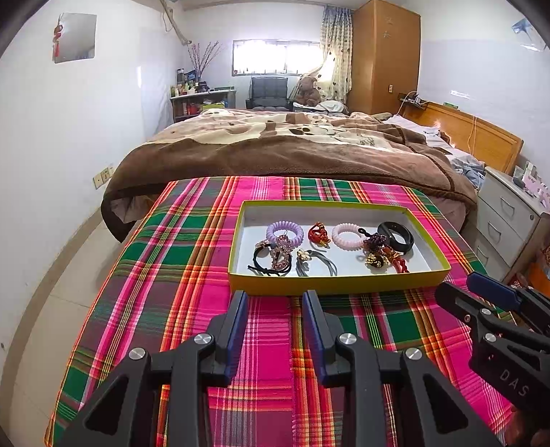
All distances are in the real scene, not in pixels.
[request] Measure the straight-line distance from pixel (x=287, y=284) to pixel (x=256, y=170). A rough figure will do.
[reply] The distance is about 60cm.
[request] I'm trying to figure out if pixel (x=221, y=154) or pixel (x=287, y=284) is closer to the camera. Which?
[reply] Pixel (x=287, y=284) is nearer.
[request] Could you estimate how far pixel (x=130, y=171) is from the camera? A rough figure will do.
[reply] Depth: 70cm.
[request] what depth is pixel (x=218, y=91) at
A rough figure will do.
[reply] That's 228cm.
